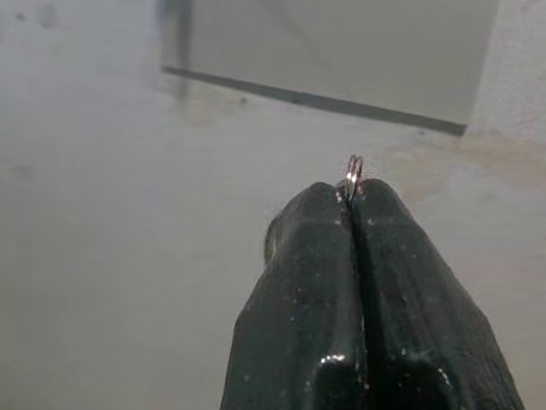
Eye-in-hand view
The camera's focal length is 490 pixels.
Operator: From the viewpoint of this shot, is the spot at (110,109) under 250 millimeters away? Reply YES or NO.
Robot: NO.
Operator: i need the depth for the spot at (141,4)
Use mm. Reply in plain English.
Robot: Estimated at 443 millimeters.
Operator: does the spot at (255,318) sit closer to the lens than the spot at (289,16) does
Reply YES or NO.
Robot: YES.
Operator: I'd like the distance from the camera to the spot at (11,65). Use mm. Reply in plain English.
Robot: Its depth is about 541 millimeters.
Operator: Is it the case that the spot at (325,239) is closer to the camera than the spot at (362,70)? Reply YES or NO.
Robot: YES.
